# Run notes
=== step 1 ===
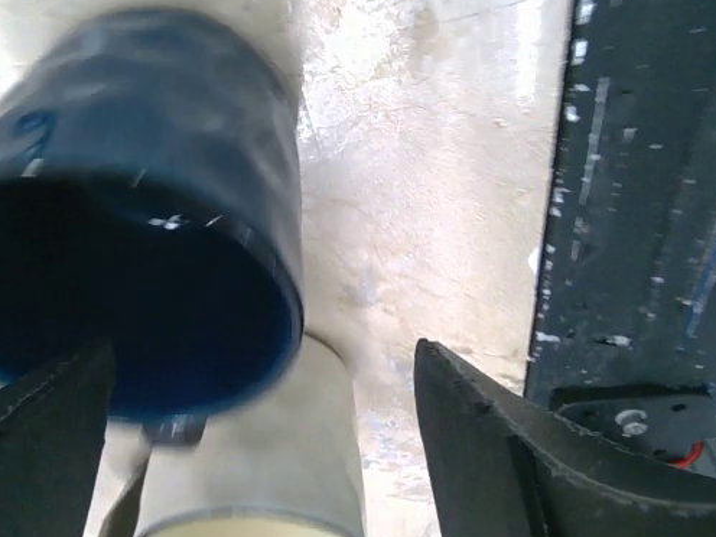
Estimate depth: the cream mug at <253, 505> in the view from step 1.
Looks like 20.1 centimetres.

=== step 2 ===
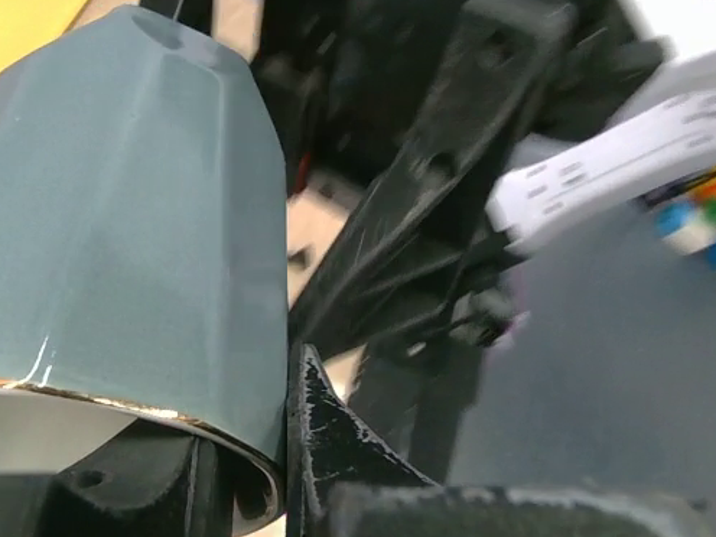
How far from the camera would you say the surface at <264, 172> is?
13.3 centimetres.

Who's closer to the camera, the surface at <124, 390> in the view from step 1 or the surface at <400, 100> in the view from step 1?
Closer: the surface at <124, 390> in the view from step 1

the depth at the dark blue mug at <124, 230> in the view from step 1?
Roughly 20.7 centimetres from the viewpoint.

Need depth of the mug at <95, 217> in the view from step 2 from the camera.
Maybe 8.7 centimetres.

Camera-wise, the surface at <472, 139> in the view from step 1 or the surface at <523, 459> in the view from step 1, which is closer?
The surface at <523, 459> in the view from step 1, I think.

